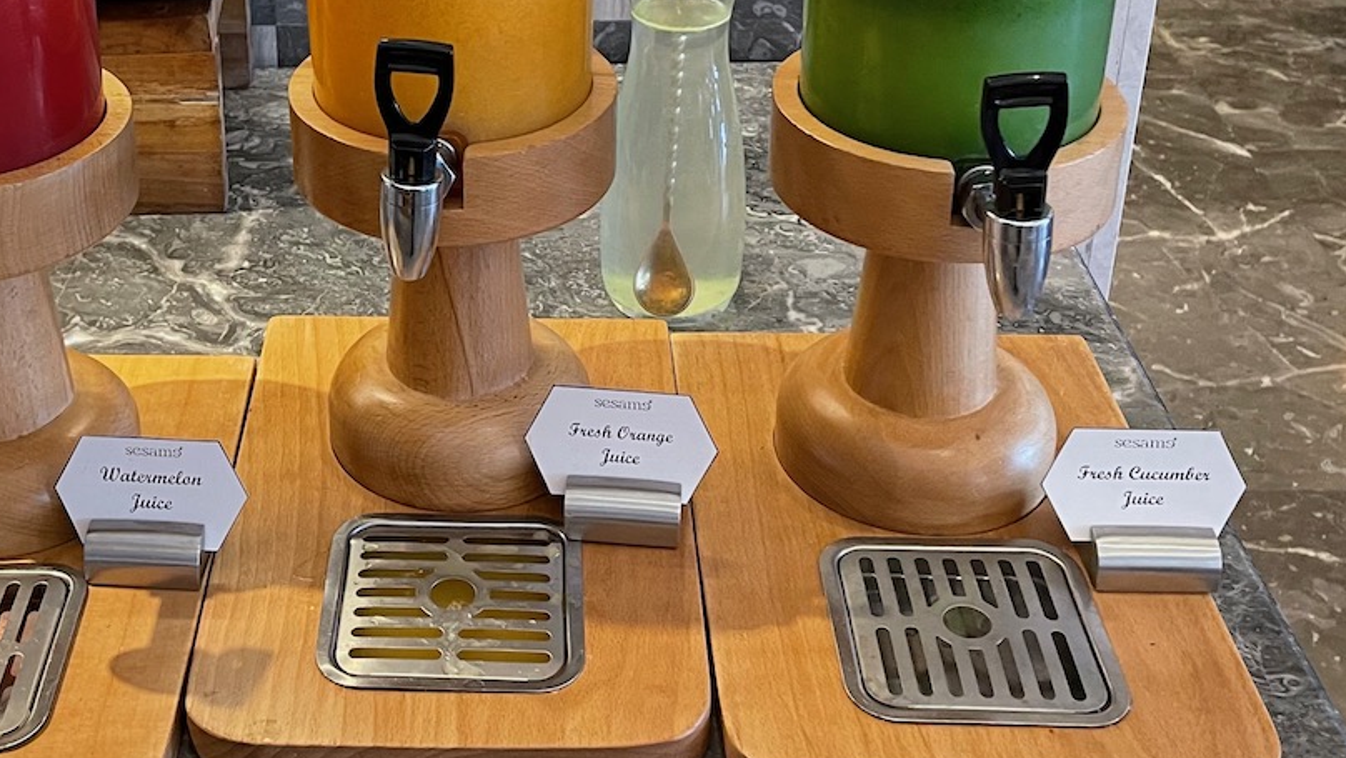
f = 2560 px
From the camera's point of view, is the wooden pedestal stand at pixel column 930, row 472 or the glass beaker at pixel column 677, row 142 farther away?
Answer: The glass beaker.
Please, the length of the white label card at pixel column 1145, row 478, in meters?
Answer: 0.095 meters.
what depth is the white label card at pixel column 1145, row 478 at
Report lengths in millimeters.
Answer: 1238 millimeters.
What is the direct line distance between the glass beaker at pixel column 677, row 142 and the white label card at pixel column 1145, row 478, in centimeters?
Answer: 33.7 centimeters.
